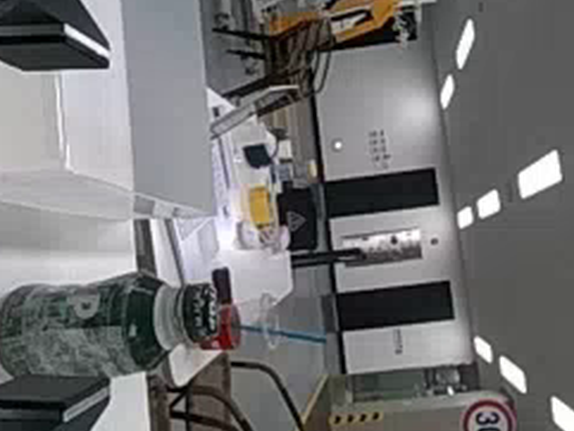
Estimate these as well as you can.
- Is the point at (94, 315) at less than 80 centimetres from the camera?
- Yes.
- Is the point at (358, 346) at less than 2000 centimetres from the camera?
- Yes.
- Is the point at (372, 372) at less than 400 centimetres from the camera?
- No.
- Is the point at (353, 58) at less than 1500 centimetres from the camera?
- Yes.
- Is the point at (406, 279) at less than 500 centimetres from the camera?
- No.
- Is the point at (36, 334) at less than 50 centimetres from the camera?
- Yes.
